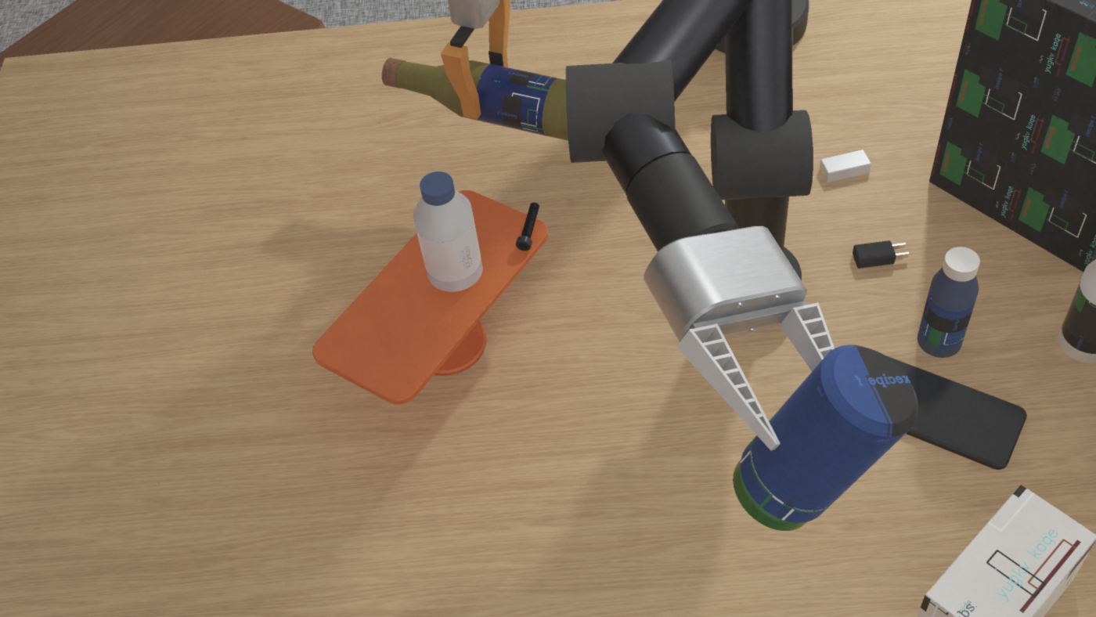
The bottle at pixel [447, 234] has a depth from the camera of 109.4 cm.
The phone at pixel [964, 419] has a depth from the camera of 111.9 cm.
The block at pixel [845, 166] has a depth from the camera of 132.0 cm.
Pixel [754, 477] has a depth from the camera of 83.6 cm.
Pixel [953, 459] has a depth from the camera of 110.4 cm.
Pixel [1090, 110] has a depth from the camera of 110.1 cm.
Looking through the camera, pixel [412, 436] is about 116.5 cm away.
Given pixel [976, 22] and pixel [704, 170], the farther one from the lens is pixel [704, 170].
